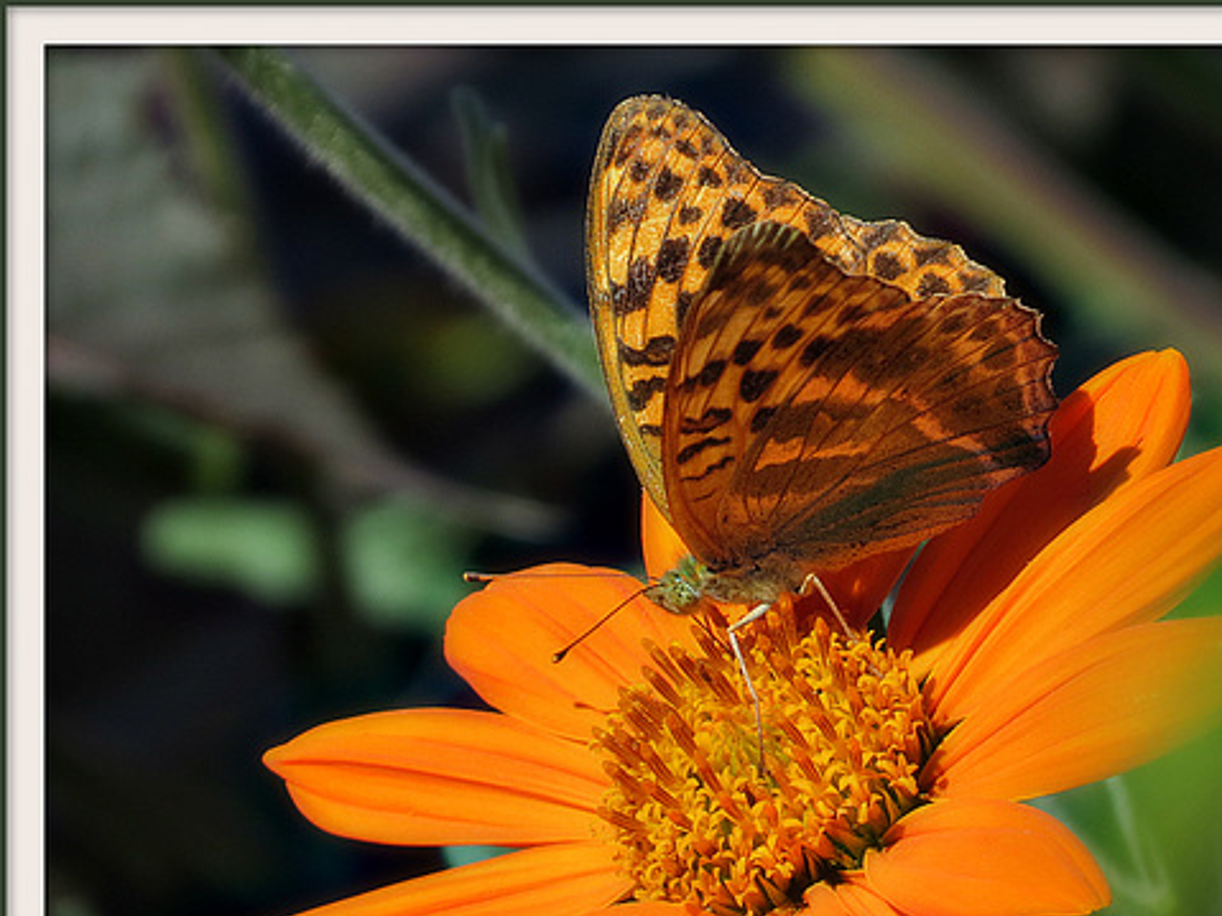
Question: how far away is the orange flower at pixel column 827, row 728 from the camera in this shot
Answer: 17.1 centimeters

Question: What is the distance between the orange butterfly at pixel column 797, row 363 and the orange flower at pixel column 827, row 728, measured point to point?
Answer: 2.6 centimeters

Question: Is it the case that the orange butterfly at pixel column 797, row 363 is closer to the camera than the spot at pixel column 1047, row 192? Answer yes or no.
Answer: Yes

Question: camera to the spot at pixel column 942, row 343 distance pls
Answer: 16.8 centimeters

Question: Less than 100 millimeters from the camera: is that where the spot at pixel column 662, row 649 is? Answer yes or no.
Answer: No

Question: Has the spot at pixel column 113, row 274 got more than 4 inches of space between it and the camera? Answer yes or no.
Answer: Yes

